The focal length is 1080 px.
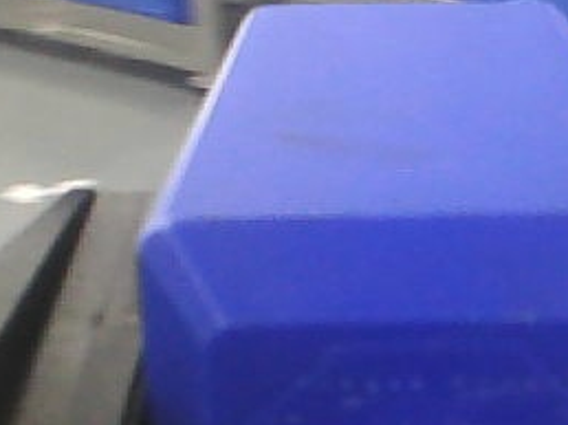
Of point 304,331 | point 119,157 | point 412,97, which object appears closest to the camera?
point 304,331

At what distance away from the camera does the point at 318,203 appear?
0.089 m

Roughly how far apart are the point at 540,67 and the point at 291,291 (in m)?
0.045

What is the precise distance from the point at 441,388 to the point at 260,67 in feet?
0.154

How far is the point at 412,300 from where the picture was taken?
0.083m

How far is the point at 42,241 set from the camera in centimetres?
10.6

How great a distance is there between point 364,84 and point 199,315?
0.126 ft

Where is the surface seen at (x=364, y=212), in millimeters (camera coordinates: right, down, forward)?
(6, 0, 86)

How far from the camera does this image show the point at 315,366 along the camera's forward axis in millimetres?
84

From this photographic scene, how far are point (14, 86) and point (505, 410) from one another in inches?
104.62

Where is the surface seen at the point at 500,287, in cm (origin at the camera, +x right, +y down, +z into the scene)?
(1.6, 0.6, 8.3)

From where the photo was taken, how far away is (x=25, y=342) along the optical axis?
95 mm

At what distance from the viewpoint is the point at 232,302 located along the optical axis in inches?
3.29

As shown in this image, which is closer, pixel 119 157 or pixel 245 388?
pixel 245 388

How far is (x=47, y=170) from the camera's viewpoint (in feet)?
7.558

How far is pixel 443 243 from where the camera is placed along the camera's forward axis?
0.085 metres

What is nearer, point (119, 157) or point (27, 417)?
point (27, 417)
